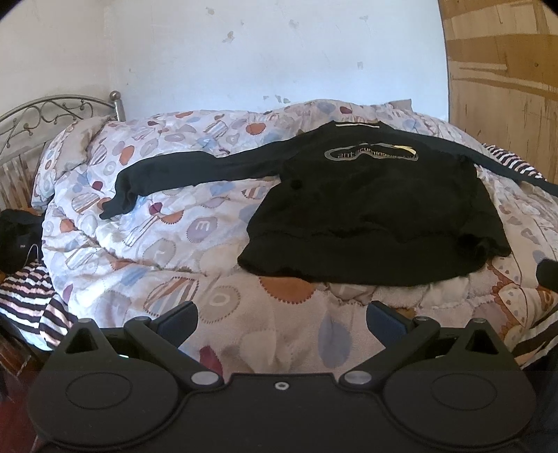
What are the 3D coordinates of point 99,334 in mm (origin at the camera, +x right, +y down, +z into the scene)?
(-64, 33, 71)

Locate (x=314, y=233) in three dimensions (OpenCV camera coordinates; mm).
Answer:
(41, -9, 329)

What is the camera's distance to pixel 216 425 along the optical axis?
0.143ft

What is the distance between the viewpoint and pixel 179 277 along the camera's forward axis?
34.2 centimetres

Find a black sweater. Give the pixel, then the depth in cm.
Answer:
[370,216], 33.1 cm

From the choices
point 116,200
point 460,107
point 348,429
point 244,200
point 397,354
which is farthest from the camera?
point 460,107

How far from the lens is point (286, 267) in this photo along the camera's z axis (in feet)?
0.940

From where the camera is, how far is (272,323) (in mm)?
241

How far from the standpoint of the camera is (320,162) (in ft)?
1.730

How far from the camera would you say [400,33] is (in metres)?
1.098

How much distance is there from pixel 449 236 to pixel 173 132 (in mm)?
728

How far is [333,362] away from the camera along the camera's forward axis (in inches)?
8.90

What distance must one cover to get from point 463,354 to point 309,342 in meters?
0.186

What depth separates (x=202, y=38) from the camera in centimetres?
123.4

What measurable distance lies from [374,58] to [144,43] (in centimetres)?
153.8

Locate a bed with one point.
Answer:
[21,146]

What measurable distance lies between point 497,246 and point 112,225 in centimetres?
69.3

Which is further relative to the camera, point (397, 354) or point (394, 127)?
point (394, 127)

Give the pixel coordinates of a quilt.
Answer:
(146, 216)

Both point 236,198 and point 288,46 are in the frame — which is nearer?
point 236,198
